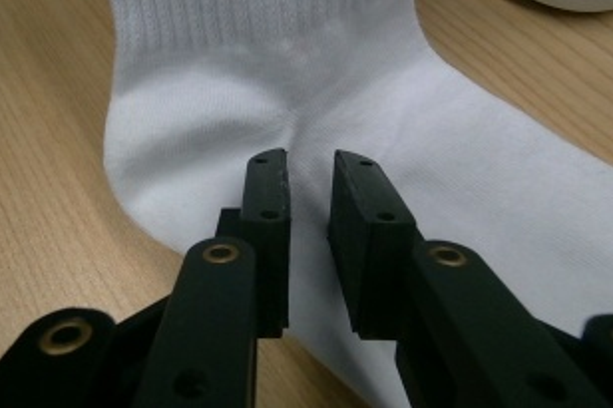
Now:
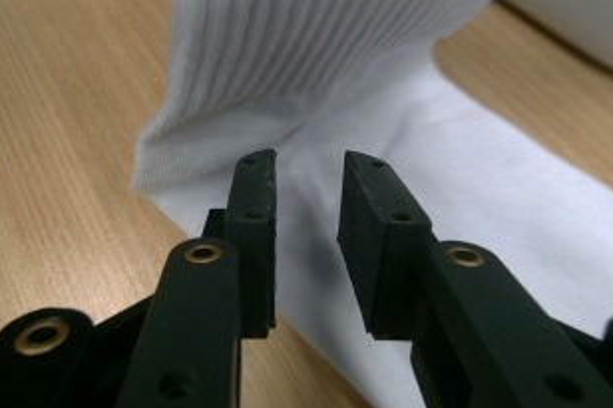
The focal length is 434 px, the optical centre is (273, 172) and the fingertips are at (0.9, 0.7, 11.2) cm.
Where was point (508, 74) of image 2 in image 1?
[436, 13]
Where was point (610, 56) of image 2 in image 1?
out of view
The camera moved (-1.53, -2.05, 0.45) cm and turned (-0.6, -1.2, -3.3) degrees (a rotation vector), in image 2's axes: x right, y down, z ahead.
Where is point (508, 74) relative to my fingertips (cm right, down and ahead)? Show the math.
In image 1: (436, 13)
Lens distortion: small
Corrected for the turn = (436, 13) rotated by (0.6, 1.2, 3.3) degrees = (456, 17)
Shift in y = 17 − 74 = -57 px
Pixels from centre = 17 − 172 = -155 px
Depth = (focal length × move down − pixels from centre × move ahead) ÷ shift = (434 × (-2.05) − (-155) × 0.45) ÷ (-57) = (-889.7 − (-69.75)) ÷ (-57) = -819.95 ÷ (-57) = 14.4 cm
Right of the camera = (x − centre x) × depth ÷ focal length = (508 − 273) × 14.4 ÷ 434 = 7.8 cm
Down from the camera = (y − centre y) × depth ÷ focal length = (74 − 172) × 14.4 ÷ 434 = -3.3 cm
Offset = (right, down, depth) − fingertips = (7.8, -3.3, 14.4) − (0.9, 0.7, 11.2) = (6.9, -4.0, 3.2) cm
Would closing now pinch that exact spot? no
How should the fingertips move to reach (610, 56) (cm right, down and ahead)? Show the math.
In image 1: out of view, so can't triangulate
Estimated depth ≈ 13.4 cm
Right of the camera = (x − centre x) × depth ÷ focal length = (610 − 273) × 13.4 ÷ 434 = 10.4 cm
Down from the camera = (y − centre y) × depth ÷ focal length = (56 − 172) × 13.4 ÷ 434 = -3.6 cm
Offset = (right, down, depth) − fingertips = (10.4, -3.6, 13.4) − (0.9, 0.7, 11.2) = (9.5, -4.3, 2.2) cm
Would closing now pinch that exact spot? no
